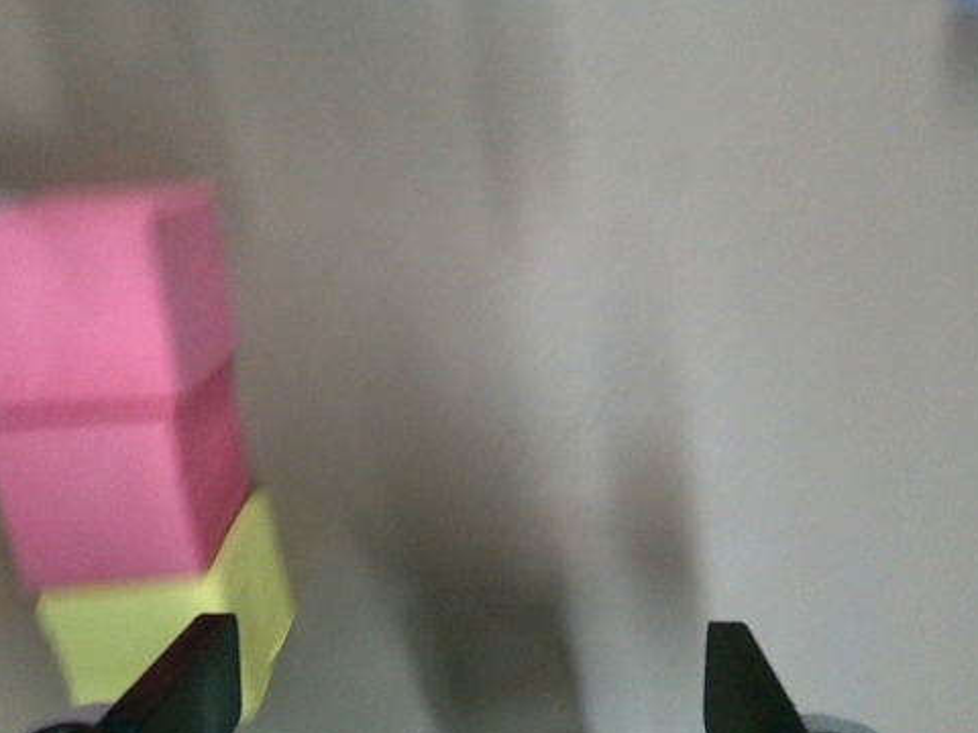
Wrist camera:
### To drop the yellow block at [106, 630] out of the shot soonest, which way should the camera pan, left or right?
Right.

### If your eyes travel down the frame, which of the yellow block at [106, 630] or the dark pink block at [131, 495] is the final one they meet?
The yellow block.

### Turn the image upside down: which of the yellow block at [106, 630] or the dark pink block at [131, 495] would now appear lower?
The dark pink block.

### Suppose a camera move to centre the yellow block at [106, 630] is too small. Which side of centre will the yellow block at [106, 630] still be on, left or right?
Left.

